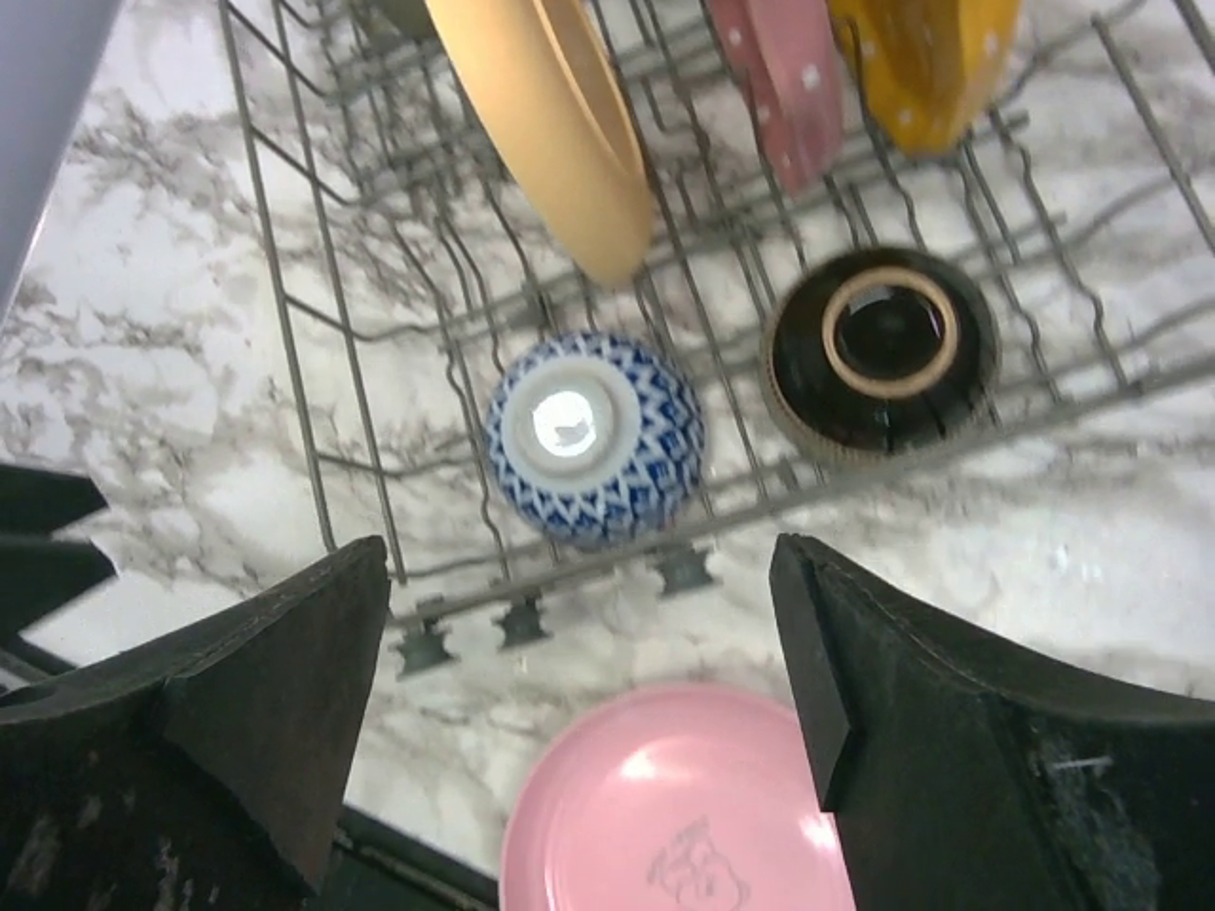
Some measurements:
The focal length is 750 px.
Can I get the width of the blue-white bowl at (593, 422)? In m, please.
0.108 m
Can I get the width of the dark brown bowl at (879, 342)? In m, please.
0.103 m
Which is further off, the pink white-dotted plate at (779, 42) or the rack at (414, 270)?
The rack
